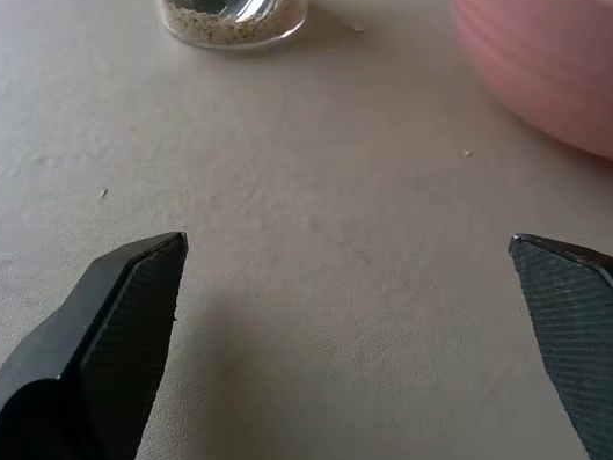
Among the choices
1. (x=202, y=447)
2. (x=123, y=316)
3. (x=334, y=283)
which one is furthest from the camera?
(x=334, y=283)

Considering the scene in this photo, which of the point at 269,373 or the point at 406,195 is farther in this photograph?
the point at 406,195

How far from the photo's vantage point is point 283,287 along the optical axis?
0.395 feet

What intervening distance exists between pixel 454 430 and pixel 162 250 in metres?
0.073

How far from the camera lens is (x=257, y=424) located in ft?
0.323

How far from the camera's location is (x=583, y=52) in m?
0.117

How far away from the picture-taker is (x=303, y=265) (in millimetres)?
125

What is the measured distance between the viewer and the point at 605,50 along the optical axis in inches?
4.43

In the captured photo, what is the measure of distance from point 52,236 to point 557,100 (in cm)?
14.6

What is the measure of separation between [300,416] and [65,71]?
149 millimetres

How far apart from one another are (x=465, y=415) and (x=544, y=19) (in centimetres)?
10.2

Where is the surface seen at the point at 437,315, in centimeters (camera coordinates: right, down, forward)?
(3.3, 2.2, 11.9)

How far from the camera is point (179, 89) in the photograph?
0.548 ft

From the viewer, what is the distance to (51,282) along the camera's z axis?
0.371 feet

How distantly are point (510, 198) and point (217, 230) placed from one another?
92 mm

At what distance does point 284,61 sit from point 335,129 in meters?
0.043

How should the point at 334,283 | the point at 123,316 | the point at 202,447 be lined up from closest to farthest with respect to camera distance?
the point at 123,316 < the point at 202,447 < the point at 334,283

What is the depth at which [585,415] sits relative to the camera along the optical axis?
77 mm

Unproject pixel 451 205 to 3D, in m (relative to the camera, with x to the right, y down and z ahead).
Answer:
(0.045, -0.008, 0.143)

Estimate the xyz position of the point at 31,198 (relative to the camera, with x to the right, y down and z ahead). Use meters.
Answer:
(-0.078, -0.009, 0.129)

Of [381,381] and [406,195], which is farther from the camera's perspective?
[406,195]

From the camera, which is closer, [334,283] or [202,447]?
[202,447]

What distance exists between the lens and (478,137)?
165 mm
